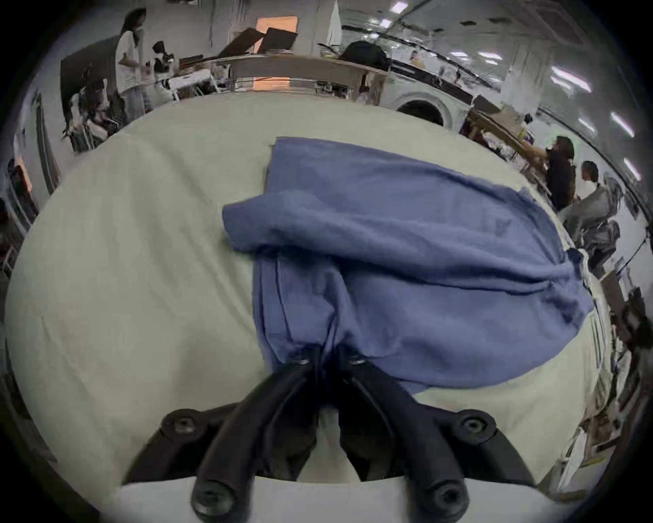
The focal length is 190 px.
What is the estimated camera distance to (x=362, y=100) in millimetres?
890
